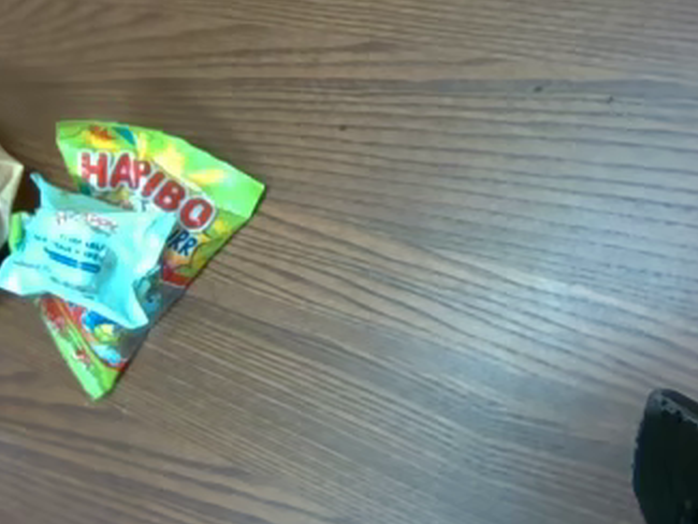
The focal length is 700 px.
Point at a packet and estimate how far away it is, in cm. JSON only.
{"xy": [82, 245], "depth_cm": 41.5}
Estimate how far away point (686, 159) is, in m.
0.369
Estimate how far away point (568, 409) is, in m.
0.367
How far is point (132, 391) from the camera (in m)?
0.477
